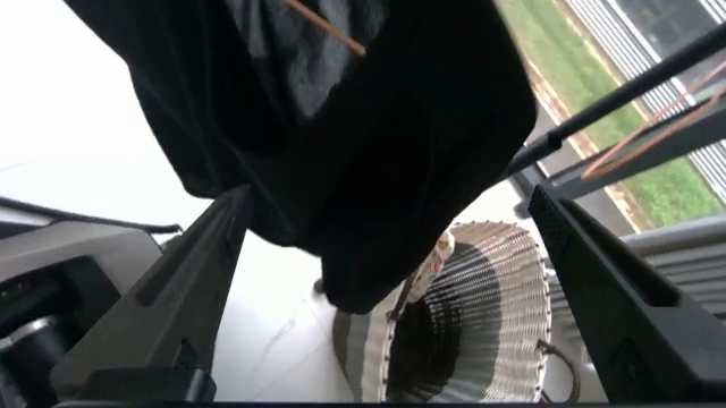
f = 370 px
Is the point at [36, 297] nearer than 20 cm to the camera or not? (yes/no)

No

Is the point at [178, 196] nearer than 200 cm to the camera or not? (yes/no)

Yes

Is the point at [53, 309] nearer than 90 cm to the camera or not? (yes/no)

Yes

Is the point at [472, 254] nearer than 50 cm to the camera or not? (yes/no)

No

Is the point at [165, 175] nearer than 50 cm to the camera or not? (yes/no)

No

